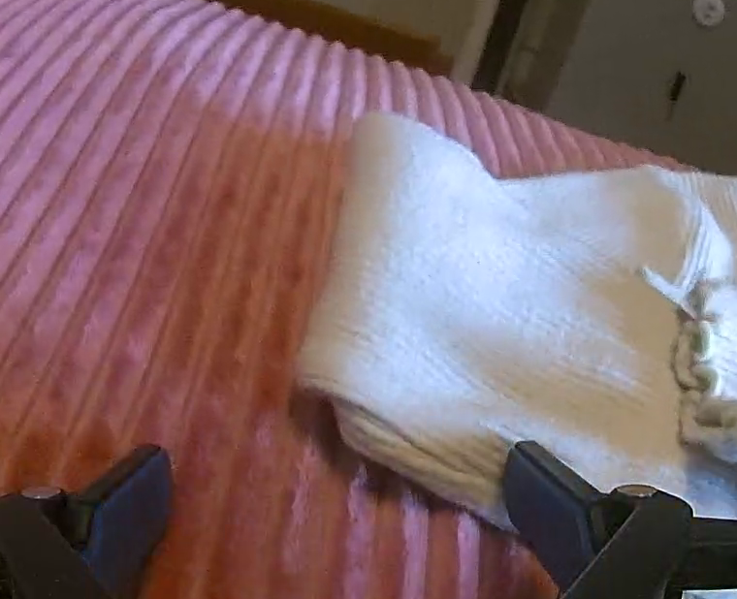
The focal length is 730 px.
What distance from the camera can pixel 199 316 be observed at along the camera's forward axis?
200 mm

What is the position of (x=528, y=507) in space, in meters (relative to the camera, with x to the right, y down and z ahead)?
(0.030, 0.039, 0.130)

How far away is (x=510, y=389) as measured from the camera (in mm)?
168

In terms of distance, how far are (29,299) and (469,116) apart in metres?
0.24

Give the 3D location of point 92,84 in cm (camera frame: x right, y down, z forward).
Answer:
(-11.4, -8.9, 27.7)

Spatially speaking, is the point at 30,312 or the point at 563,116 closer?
the point at 30,312

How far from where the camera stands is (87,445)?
0.523 ft

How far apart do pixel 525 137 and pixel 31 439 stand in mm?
277

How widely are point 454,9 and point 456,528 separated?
163.6cm

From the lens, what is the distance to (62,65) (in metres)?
0.28

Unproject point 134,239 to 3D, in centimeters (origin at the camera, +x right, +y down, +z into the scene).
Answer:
(-7.2, -1.8, 21.6)

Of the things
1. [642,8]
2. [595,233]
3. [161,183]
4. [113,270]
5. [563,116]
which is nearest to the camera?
[113,270]

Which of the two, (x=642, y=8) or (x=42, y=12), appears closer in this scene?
(x=42, y=12)

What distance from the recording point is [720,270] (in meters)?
0.29

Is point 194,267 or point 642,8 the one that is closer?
point 194,267

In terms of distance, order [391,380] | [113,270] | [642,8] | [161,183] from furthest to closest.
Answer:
1. [642,8]
2. [161,183]
3. [113,270]
4. [391,380]

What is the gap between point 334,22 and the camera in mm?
1673

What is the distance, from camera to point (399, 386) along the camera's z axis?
16.7 centimetres

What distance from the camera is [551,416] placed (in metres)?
0.17

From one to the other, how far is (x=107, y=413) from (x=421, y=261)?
86mm

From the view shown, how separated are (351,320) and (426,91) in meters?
0.22

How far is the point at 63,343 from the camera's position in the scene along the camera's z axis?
0.18 metres

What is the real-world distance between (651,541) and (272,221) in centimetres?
17.7
